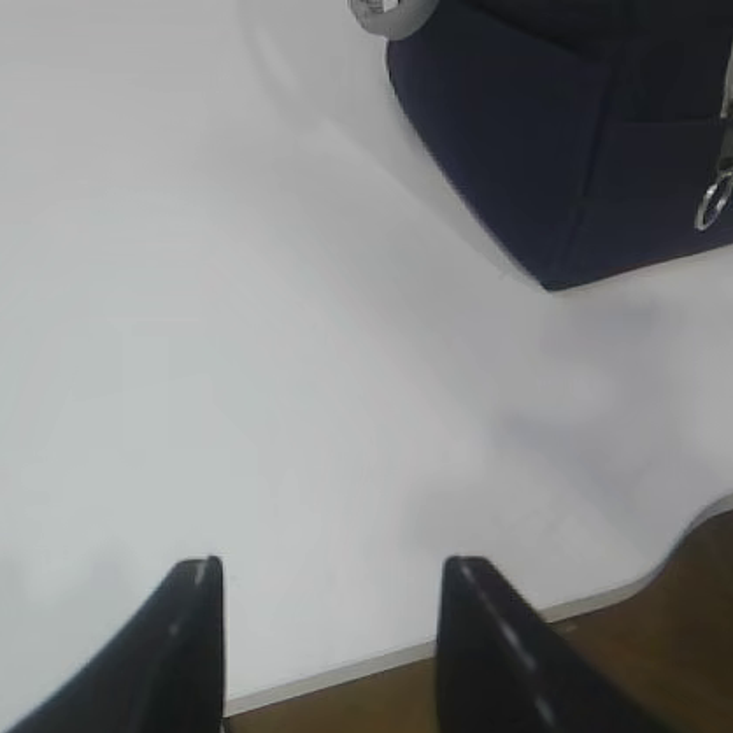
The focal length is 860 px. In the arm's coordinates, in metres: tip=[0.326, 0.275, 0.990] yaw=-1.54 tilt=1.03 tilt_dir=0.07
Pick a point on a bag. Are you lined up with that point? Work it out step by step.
Bag: pixel (619, 135)
Where the gripper would land if it went straight down: below the image
Error right in the image: about 0.118 m
Error up in the image: about 0.265 m
Image right, in the arm's axes = (cos(yaw), sin(yaw)) = (cos(-1.54), sin(-1.54)) = (0.031, -1.000)
Image up, in the arm's axes = (-sin(yaw), cos(yaw)) = (1.000, 0.031)
Move = error right * image right + error up * image up = 0.118 * (0.031, -1.000) + 0.265 * (1.000, 0.031) = (0.269, -0.110) m
Target = tip + move = (0.326, 0.275) + (0.269, -0.110) = (0.595, 0.165) m
Length of the move = sqrt(0.269^2 + (-0.110)^2) = 0.291 m
Lined up (within 0.02 m)? 0.291 >= 0.02, so no
